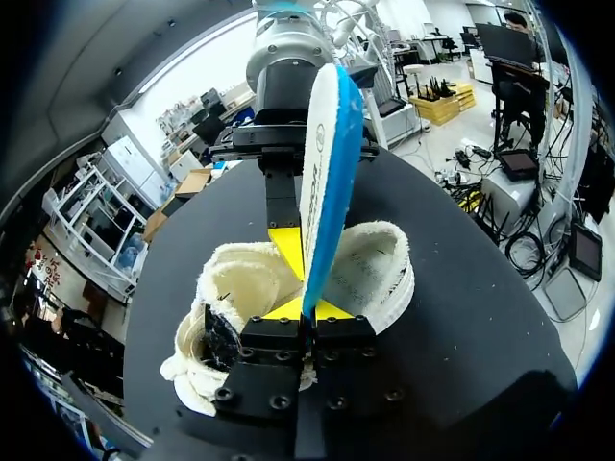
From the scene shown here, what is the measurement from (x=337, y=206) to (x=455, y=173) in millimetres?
1369

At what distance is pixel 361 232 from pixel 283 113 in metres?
0.108

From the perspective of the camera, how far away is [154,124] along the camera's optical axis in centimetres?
332.0

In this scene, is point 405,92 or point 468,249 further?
point 405,92

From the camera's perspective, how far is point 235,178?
483 millimetres

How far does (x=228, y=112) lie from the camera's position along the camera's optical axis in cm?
340.2

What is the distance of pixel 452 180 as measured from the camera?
1.033 meters

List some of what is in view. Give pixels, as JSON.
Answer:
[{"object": "insole", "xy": [327, 163]}, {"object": "shoe", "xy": [380, 264]}]

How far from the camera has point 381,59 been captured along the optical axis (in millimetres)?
1164

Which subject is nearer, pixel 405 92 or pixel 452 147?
pixel 452 147

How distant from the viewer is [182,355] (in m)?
0.108

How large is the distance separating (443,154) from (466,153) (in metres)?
0.207

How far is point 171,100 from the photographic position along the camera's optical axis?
3.125m

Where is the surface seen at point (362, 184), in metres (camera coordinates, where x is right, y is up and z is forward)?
(0.071, 0.054, 0.262)

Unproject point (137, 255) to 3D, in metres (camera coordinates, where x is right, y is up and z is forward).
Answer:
(-2.609, -0.467, 2.241)

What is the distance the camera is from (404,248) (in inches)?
5.08

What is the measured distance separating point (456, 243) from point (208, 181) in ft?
4.800

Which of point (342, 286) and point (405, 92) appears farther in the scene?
point (405, 92)
